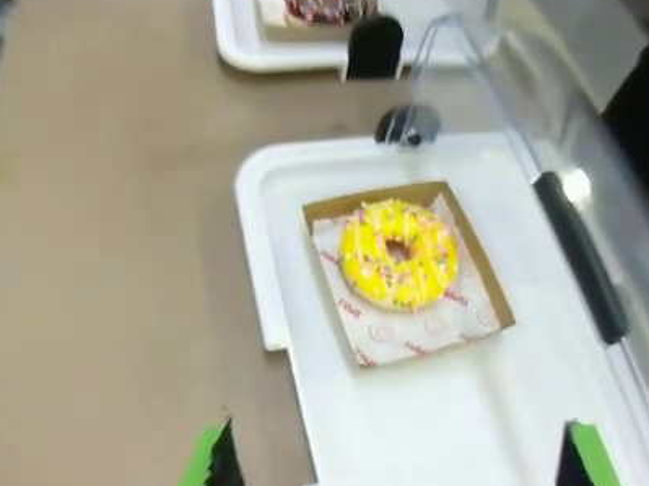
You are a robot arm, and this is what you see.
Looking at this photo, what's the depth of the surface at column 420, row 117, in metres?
Around 0.484 m
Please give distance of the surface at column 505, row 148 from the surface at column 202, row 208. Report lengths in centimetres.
Around 28.8 cm
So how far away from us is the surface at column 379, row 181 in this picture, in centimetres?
Around 50.8 cm
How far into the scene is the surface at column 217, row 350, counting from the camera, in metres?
Around 0.426 m
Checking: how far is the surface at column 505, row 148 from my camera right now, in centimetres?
Around 54.5 cm
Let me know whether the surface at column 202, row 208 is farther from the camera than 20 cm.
Yes
